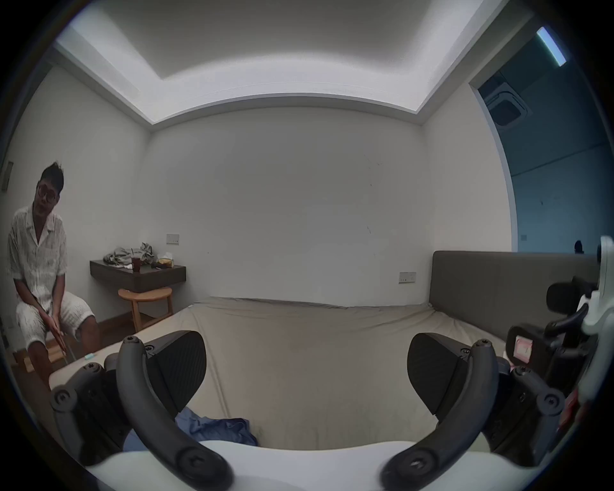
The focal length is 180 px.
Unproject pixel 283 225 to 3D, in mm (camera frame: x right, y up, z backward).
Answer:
(-195, 166, -1462)

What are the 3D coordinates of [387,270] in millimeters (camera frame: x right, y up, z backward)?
(685, -206, -1456)

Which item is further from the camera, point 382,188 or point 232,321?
point 382,188

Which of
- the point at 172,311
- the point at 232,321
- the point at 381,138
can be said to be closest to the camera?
the point at 232,321

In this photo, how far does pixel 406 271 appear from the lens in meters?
1.454

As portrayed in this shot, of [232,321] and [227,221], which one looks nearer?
[232,321]

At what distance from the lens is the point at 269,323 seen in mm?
1051

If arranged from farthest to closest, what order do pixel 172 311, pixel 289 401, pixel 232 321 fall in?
pixel 172 311 → pixel 232 321 → pixel 289 401

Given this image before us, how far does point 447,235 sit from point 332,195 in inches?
42.48

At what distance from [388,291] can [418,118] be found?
180.4 cm

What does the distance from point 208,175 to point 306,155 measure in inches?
36.87

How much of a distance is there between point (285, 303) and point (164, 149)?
2.175 m

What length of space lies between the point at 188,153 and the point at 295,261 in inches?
62.20

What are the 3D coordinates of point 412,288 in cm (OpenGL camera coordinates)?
(95.0, -38.1, -145.2)

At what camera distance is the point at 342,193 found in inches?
57.60

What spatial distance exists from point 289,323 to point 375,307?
77.2 centimetres

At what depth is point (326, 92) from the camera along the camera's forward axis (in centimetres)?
139.1

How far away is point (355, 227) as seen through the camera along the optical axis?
146.0 cm

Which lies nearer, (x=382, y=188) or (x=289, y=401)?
(x=289, y=401)

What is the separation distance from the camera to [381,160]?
1.466 metres

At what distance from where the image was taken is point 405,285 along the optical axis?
1453mm

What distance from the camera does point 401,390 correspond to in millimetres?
447

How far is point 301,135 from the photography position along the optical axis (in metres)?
1.469
